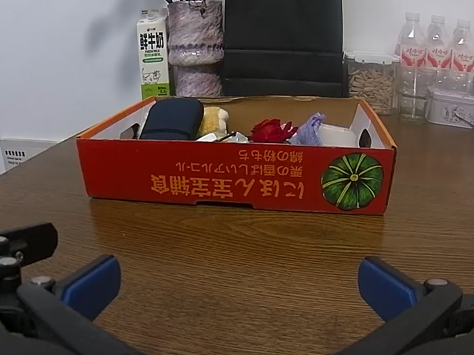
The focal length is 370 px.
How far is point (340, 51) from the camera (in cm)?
69.2
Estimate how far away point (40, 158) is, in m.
0.53
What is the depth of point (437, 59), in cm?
69.3
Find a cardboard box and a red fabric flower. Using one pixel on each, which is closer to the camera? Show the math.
Cardboard box: pixel (121, 166), depth ≈ 36.9 cm
Red fabric flower: pixel (268, 130), depth ≈ 40.9 cm
Depths: 36.9 < 40.9
Closer to the camera: cardboard box
